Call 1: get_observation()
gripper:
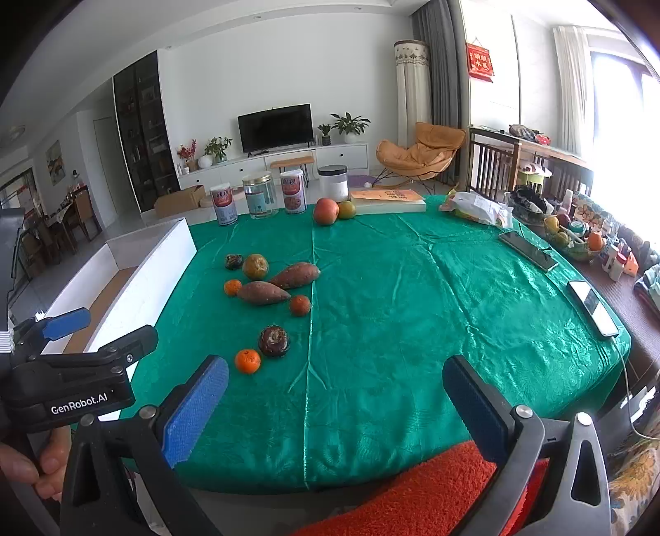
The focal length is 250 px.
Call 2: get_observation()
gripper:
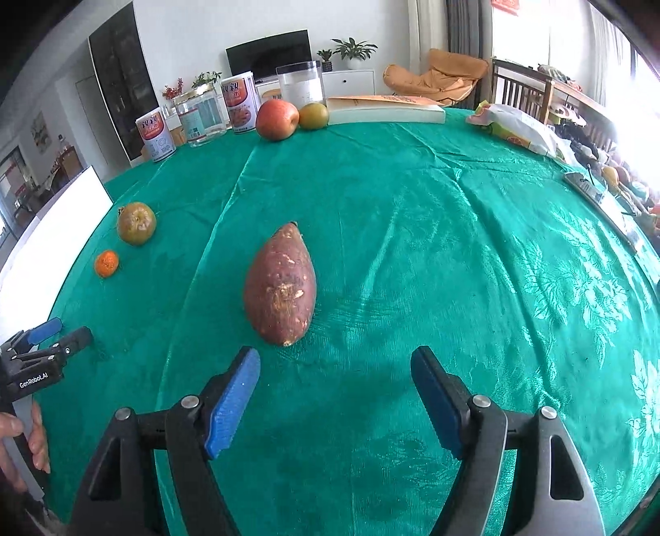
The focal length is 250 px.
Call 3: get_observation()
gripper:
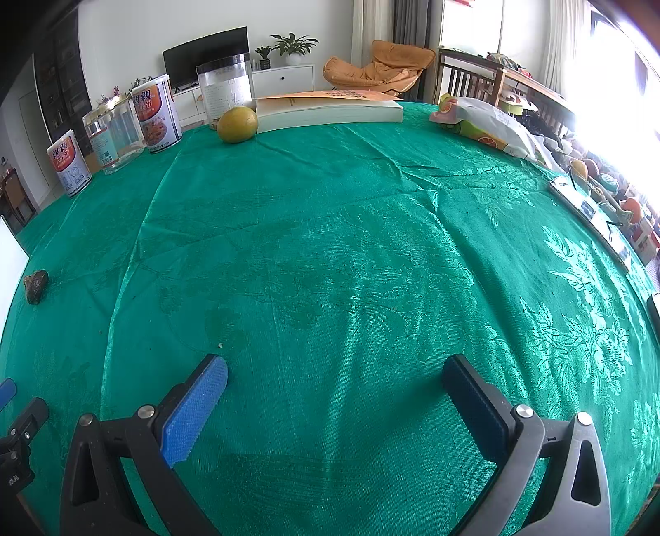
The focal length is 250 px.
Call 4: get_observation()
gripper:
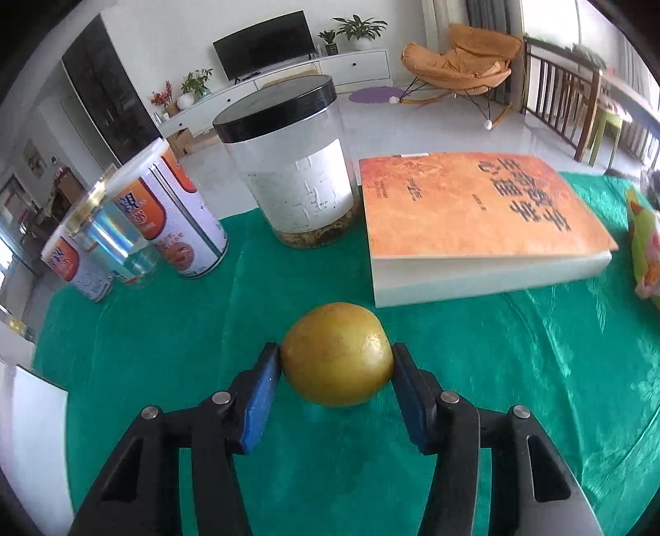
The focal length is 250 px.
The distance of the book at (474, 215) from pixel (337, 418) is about 0.15 m.
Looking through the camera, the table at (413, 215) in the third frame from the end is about 0.20 m away.
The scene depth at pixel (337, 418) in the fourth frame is 0.13 m.
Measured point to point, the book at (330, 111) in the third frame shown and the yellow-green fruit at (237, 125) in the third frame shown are 0.12 m apart.
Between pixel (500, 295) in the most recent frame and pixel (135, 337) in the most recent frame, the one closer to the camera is pixel (500, 295) in the most recent frame.
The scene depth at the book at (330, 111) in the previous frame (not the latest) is 0.28 m.
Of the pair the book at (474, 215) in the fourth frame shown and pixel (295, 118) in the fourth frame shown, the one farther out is the book at (474, 215) in the fourth frame shown.
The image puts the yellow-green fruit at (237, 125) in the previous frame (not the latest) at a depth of 0.24 m.
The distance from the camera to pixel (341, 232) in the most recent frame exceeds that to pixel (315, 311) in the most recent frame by 0.08 m.
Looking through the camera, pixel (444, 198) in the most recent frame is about 0.16 m away.
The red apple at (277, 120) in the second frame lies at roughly 0.30 m from the camera.
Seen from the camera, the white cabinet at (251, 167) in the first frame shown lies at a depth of 2.63 m.
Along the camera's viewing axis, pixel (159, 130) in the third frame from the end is 0.36 m out.
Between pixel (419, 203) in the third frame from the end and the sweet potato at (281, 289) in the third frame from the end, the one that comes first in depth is the sweet potato at (281, 289) in the third frame from the end.
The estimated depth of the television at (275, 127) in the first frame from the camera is 2.51 m.
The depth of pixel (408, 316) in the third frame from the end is 0.14 m.
